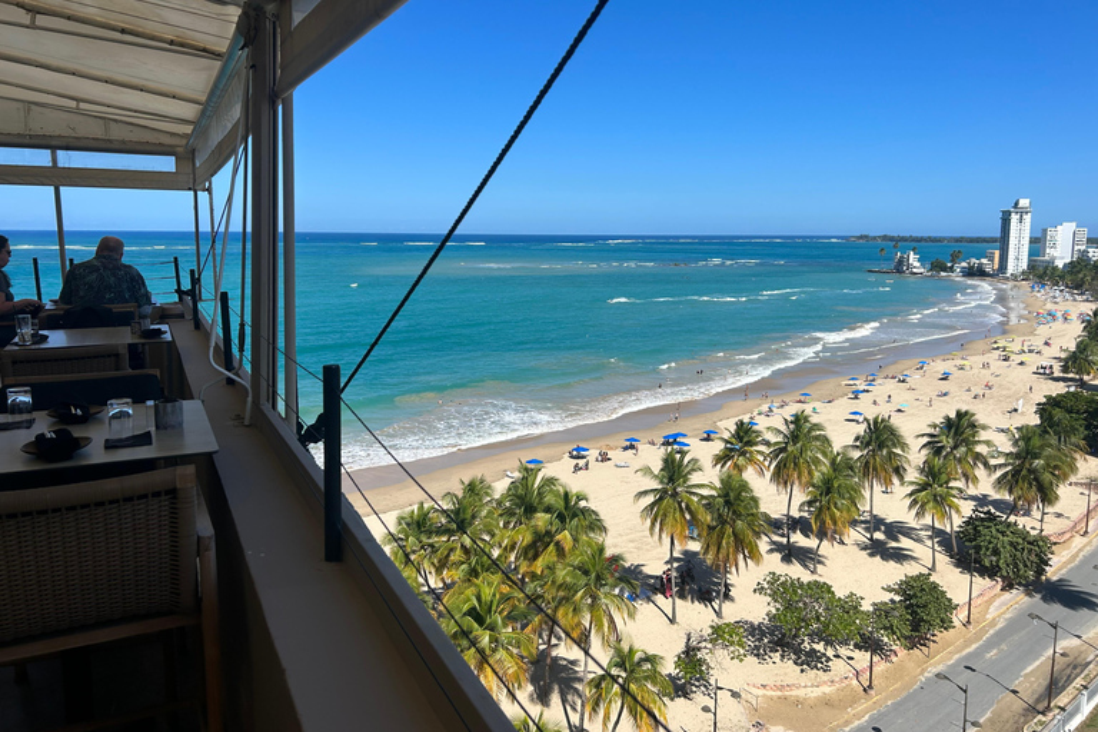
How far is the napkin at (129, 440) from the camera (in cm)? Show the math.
Edges: (104, 447), (153, 436)
True span ≈ 14.8 cm
Span in pixels = sqrt((153 - 104)^2 + (447 - 436)^2) = 50 px
Focal length ≈ 700 px
Depth = focal length * true span / span in pixels = 700 * 14.8 / 50 = 207.2 cm
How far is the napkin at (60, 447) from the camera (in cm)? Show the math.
Edges: (34, 444), (80, 444)
True span ≈ 12.7 cm
Span in pixels = 80 - 34 = 46 px
Depth = focal length * true span / span in pixels = 700 * 12.7 / 46 = 193.3 cm
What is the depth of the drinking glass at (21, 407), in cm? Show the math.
Edges: (22, 386), (22, 423)
True span ≈ 12.6 cm
Span in pixels = 423 - 386 = 37 px
Depth = focal length * true span / span in pixels = 700 * 12.6 / 37 = 238.4 cm
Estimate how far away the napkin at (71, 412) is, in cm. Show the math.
Edges: (51, 412), (90, 412)
True span ≈ 13.1 cm
Span in pixels = 90 - 51 = 39 px
Depth = focal length * true span / span in pixels = 700 * 13.1 / 39 = 235.1 cm
